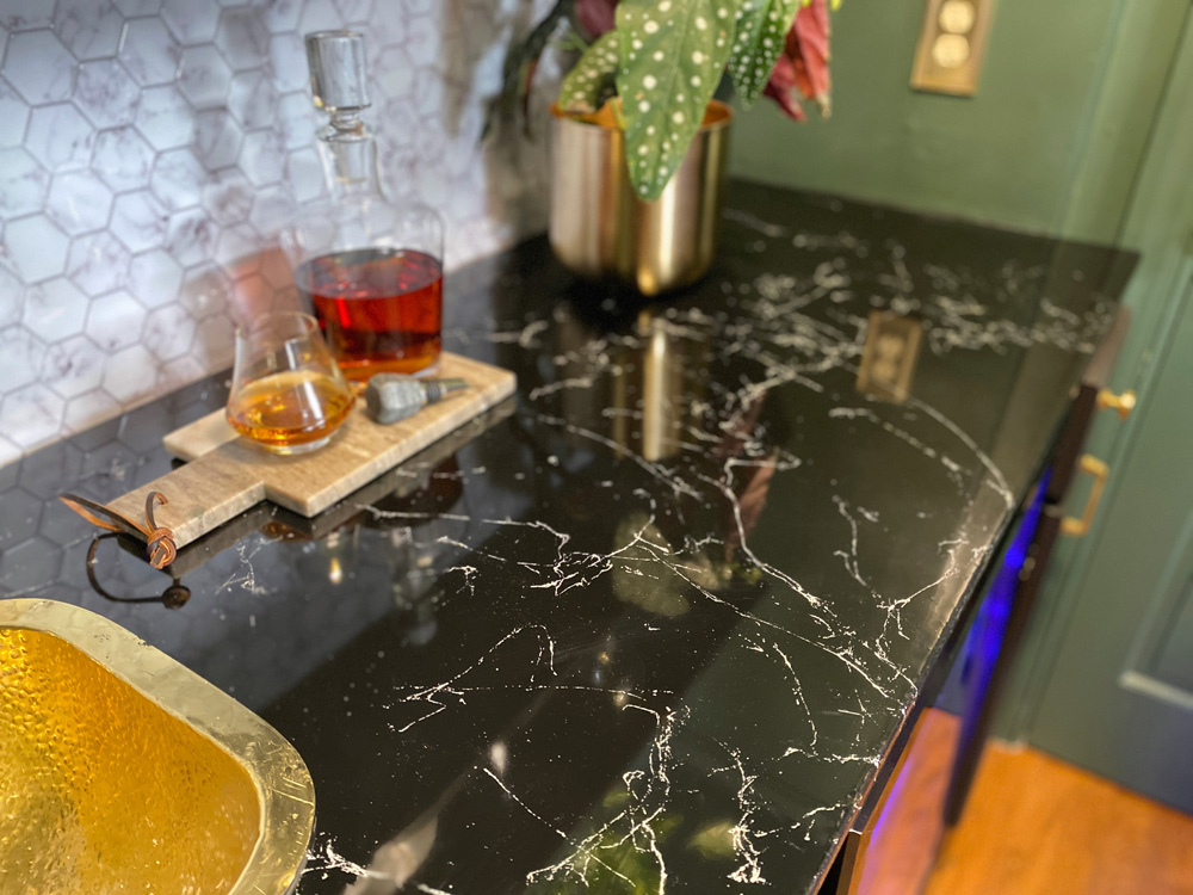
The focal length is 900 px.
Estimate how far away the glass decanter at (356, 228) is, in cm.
97.2
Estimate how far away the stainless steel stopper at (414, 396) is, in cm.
91.8
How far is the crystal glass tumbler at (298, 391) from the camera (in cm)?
84.8
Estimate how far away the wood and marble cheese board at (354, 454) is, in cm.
85.5
